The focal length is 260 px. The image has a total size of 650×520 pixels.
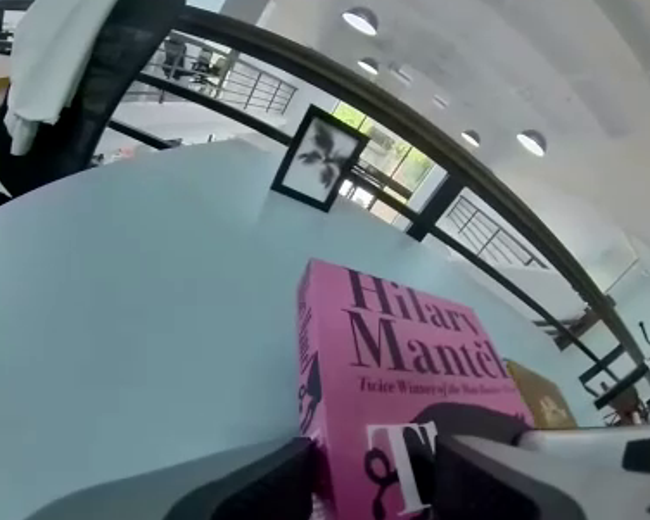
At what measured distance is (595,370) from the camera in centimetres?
88.2

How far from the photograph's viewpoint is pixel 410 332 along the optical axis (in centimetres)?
14.5

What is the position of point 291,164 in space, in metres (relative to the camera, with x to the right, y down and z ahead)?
(-0.058, -0.159, 0.438)

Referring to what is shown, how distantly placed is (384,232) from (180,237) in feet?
1.423

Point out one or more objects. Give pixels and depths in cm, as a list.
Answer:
- pink book (395, 363): 12.0 cm

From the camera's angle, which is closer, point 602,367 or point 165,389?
point 165,389

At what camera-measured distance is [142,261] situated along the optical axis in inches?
7.98

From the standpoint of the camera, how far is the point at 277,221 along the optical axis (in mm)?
368

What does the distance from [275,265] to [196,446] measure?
0.194m

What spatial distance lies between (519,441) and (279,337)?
19.0 cm

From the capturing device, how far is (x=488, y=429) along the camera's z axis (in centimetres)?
10.7

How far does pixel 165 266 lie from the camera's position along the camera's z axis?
21.0 cm

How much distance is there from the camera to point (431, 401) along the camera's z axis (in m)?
0.108

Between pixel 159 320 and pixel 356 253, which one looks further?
pixel 356 253

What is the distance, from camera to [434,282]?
19.46 inches

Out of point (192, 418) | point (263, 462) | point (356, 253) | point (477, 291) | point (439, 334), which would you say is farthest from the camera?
point (477, 291)

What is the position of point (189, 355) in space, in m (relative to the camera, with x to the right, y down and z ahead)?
(-0.092, 0.060, 0.160)

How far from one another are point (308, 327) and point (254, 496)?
8.8 cm
